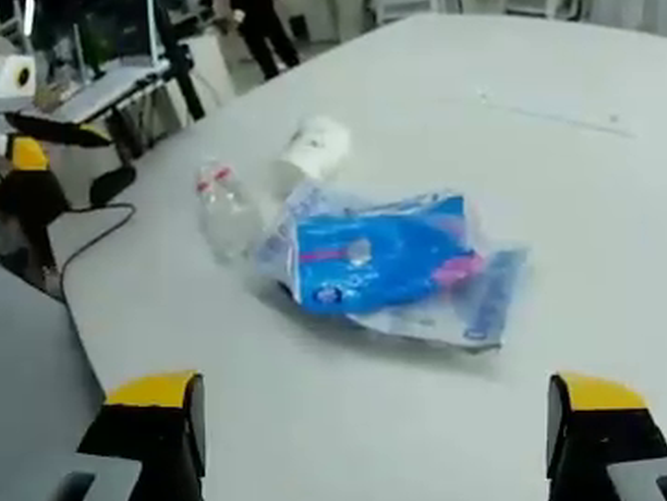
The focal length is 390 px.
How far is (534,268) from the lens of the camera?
282 mm

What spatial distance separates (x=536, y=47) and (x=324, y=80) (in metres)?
0.452

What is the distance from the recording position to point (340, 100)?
0.631m

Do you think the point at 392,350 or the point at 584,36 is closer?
the point at 392,350

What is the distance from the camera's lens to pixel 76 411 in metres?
0.291

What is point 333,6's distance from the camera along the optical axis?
357.1 cm

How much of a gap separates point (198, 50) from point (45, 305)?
1.941m

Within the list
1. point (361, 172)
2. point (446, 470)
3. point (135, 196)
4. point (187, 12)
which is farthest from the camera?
point (187, 12)

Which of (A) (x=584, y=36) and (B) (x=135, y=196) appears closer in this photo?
(B) (x=135, y=196)

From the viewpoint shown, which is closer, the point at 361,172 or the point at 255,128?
the point at 361,172

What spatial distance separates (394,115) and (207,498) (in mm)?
517

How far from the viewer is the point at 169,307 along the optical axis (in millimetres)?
357

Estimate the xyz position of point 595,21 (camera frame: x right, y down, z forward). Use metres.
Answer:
(1.036, -0.884, 1.094)

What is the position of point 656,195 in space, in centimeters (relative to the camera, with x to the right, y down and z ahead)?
(31.8, -4.4, 28.8)

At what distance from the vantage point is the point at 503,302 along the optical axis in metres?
0.240

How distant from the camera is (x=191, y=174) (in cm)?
55.9

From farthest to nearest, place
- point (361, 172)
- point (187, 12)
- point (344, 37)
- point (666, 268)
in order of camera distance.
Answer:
point (187, 12)
point (344, 37)
point (361, 172)
point (666, 268)

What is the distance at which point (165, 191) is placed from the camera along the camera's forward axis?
54.4cm

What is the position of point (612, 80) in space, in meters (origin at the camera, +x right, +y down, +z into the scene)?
(0.455, -0.267, 0.476)

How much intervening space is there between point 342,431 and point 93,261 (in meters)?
0.405

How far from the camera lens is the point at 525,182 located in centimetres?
35.9

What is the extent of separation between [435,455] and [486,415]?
0.040 meters

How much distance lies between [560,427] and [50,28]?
5615 mm
